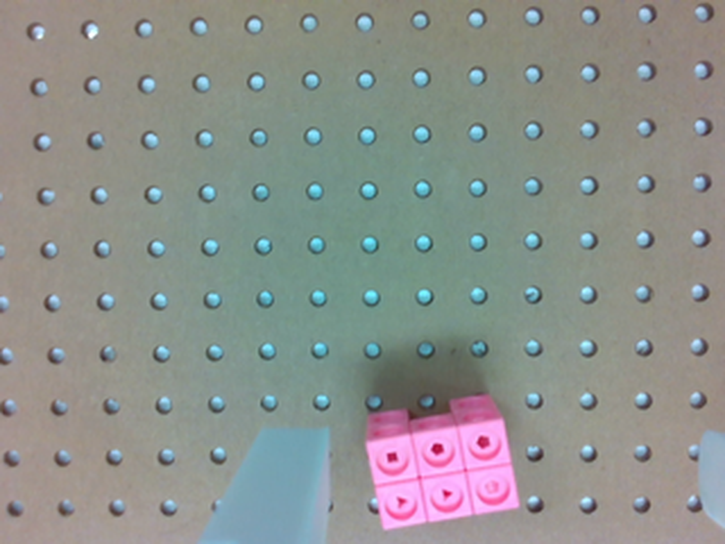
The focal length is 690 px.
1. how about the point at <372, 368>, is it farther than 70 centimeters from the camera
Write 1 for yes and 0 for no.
0
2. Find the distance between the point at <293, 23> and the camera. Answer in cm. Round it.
In this image, the depth of the point at <293, 23> is roughly 32 centimeters.
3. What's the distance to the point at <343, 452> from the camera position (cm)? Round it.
Measured from the camera, the point at <343, 452> is 33 centimeters away.
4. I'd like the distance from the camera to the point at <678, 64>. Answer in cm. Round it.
Looking through the camera, the point at <678, 64> is about 31 centimeters away.
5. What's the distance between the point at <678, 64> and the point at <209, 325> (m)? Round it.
The distance from the point at <678, 64> to the point at <209, 325> is 0.25 meters.
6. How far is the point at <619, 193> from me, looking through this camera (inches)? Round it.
From where the picture was taken, the point at <619, 193> is about 13 inches away.
